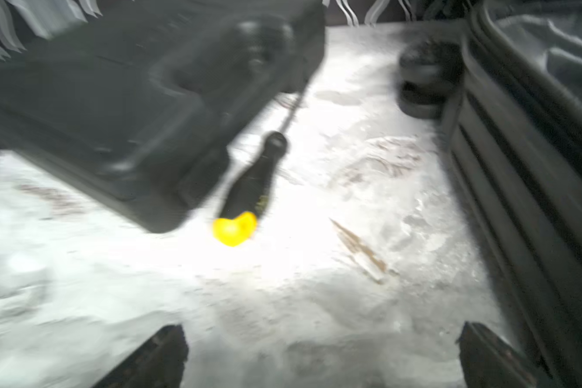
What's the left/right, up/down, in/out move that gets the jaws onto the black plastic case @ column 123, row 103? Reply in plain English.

12.0 cm to the left, 4.9 cm up and 11.2 cm forward.

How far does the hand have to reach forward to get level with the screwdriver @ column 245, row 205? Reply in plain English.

Something like 9.2 cm.

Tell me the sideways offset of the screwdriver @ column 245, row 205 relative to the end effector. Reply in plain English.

Should be 5.0 cm to the left.

